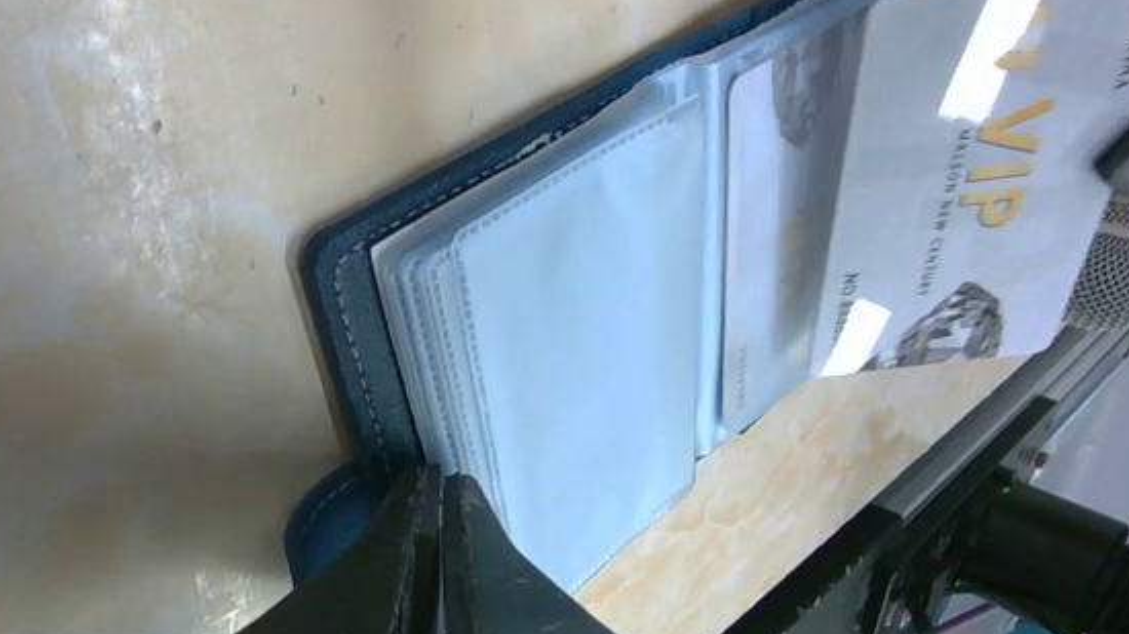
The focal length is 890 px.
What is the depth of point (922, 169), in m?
0.172
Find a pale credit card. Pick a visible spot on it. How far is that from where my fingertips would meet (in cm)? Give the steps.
Where the fingertips would meet: at (433, 497), depth ≈ 14.9 cm
Pale credit card: at (1015, 64), depth ≈ 16.0 cm
Ahead = object depth - fingertip depth = 16.0 - 14.9 = 1.1 cm
Right of the fingertips ≈ 10.6 cm
Down from the fingertips ≈ -7.7 cm
Distance = √(ahead² + right² + down²) = √(1.1² + 10.6² + (-7.7)²) = 13.1 cm
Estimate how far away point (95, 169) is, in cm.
9.9
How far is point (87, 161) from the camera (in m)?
0.098
